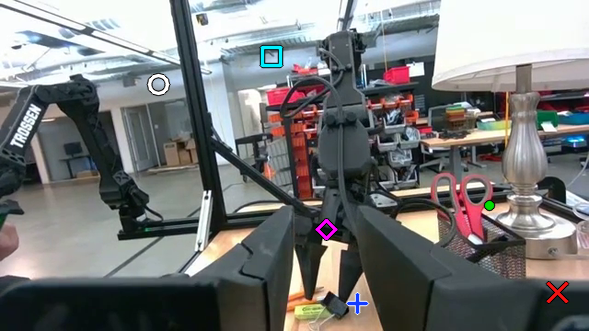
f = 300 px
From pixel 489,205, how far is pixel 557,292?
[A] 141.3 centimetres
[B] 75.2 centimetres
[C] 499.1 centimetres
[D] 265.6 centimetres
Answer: B
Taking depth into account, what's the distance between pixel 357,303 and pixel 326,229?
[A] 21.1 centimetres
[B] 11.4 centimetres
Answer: B
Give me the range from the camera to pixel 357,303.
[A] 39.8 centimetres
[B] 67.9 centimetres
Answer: A
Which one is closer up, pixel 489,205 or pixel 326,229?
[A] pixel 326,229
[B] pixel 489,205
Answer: A
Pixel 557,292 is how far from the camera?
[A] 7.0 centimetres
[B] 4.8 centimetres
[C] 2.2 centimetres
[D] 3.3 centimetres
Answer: D
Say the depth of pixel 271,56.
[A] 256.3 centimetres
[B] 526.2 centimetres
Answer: B
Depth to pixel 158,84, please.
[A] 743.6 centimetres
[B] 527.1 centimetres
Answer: B
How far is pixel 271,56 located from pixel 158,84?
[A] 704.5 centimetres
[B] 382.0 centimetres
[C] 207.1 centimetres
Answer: C
